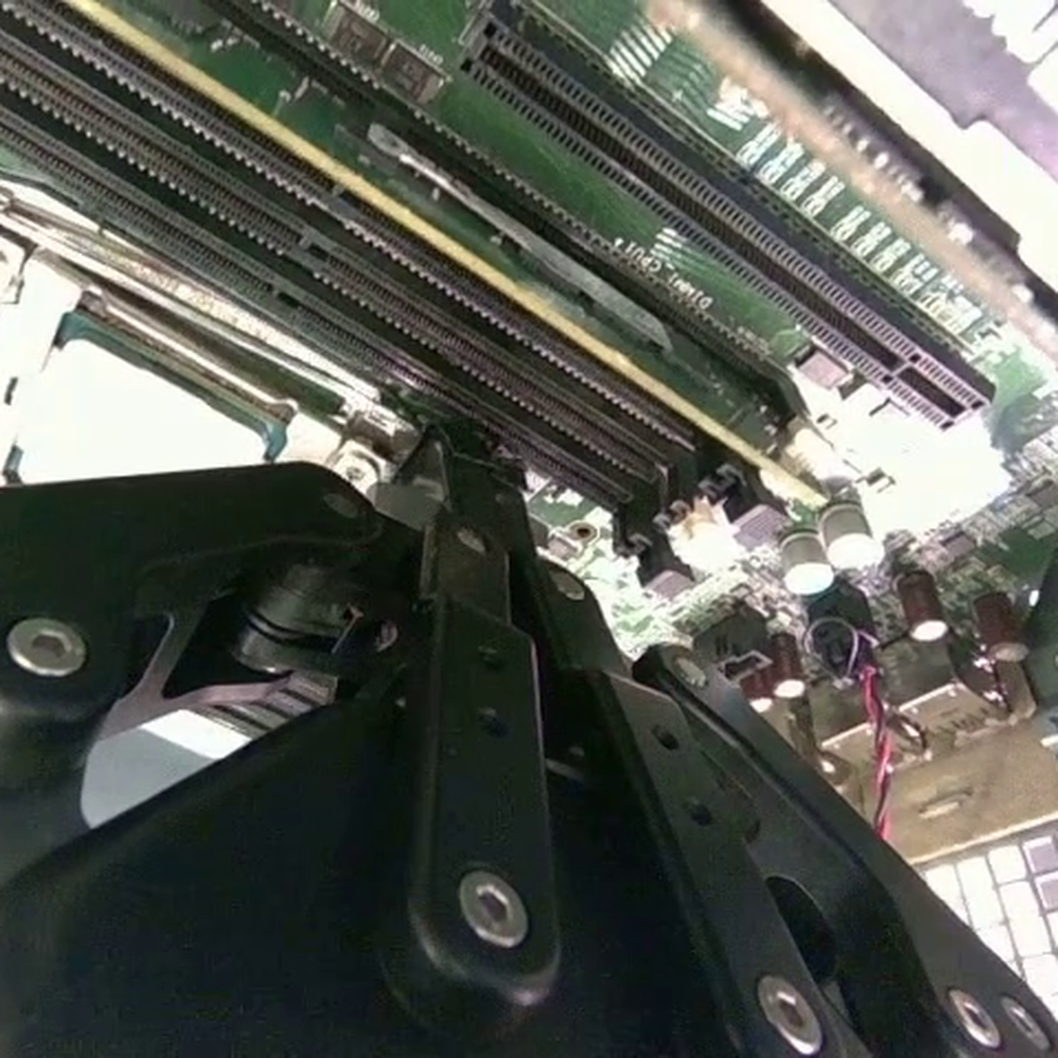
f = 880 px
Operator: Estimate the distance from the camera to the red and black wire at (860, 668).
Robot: 6.2 in.
